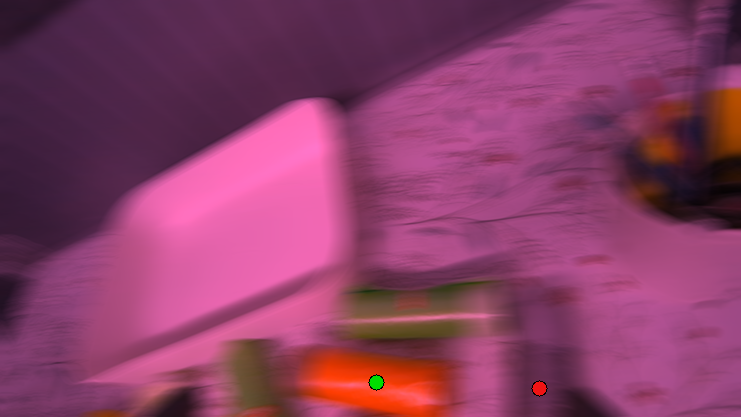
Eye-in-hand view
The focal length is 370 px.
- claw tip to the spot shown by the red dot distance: 8.1 in
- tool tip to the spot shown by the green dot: 8.7 in
